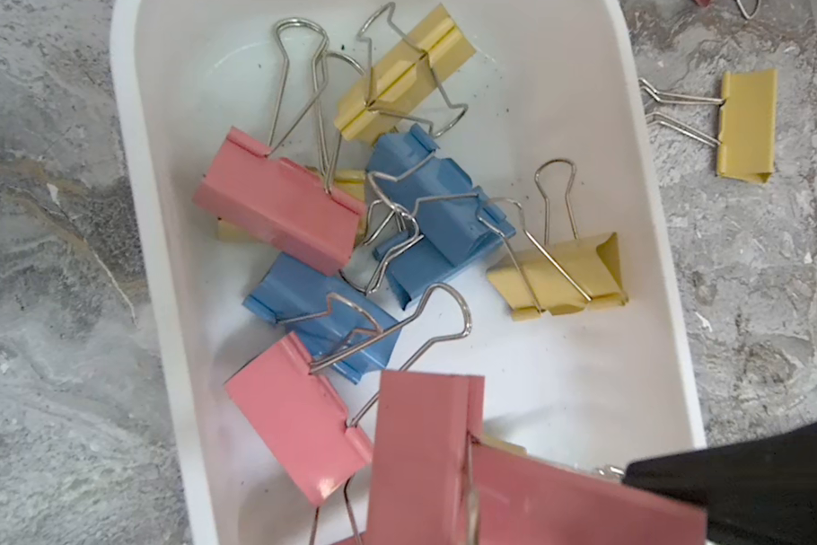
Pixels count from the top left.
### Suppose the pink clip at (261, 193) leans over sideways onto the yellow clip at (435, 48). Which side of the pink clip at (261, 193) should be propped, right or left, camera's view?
Right.

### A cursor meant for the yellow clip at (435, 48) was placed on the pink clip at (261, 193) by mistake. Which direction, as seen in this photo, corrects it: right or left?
Right.

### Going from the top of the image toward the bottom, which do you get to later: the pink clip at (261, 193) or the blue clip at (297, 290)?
The blue clip.

